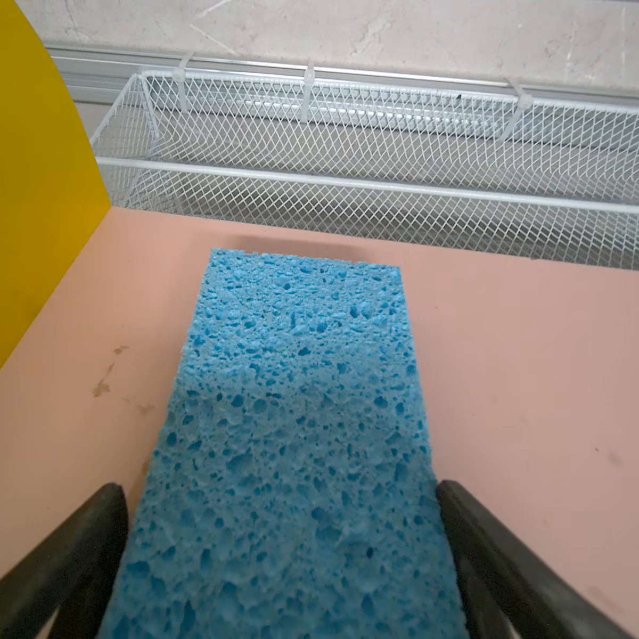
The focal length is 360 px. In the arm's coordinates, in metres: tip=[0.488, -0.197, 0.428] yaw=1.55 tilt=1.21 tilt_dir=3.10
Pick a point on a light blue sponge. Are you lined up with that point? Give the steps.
Light blue sponge: pixel (296, 387)
Spot straight below the gripper: (277, 510)
Offset right in the image ≈ 0.005 m
Offset up in the image ≈ 0.028 m
Image right, in the arm's axes = (cos(yaw), sin(yaw)) = (cos(1.55), sin(1.55)) = (0.021, 1.000)
Image up, in the arm's axes = (-sin(yaw), cos(yaw)) = (-1.000, 0.021)
Move = offset right · image right + offset up · image up = 0.005 · (0.021, 1.000) + 0.028 · (-1.000, 0.021) = (-0.028, 0.006) m
New position = tip + move = (0.488, -0.197) + (-0.028, 0.006) = (0.460, -0.191) m
Distance to move = √((-0.028)² + 0.006²) = 0.029 m
Lined up (within 0.02 m)? 0.029 ≥ 0.02, so no
